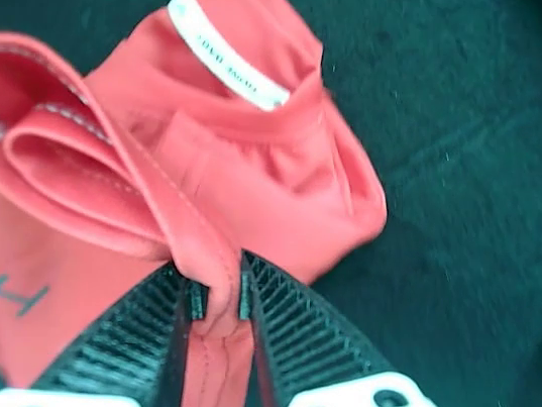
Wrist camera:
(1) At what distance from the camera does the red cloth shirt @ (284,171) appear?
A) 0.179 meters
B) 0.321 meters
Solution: A) 0.179 meters
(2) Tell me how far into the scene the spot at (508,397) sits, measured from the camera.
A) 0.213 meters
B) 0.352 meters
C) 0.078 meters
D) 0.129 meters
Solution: A) 0.213 meters
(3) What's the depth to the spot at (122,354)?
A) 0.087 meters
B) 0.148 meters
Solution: A) 0.087 meters
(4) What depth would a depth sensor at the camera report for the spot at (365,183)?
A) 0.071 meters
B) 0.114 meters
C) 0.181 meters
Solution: C) 0.181 meters
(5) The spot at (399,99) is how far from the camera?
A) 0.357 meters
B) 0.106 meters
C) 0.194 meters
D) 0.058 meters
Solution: C) 0.194 meters
